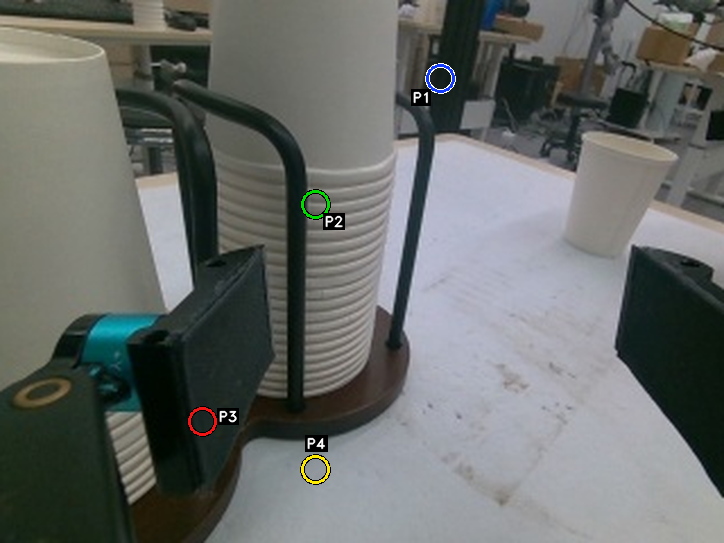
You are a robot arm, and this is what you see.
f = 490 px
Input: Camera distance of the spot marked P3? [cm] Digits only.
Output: 7.4
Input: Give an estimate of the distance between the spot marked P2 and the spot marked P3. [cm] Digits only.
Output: 10.6
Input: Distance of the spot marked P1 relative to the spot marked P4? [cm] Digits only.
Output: 142.6
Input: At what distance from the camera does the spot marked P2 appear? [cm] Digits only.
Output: 17.0
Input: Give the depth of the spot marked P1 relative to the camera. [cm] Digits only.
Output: 144.0
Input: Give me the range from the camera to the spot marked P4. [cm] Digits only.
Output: 19.7
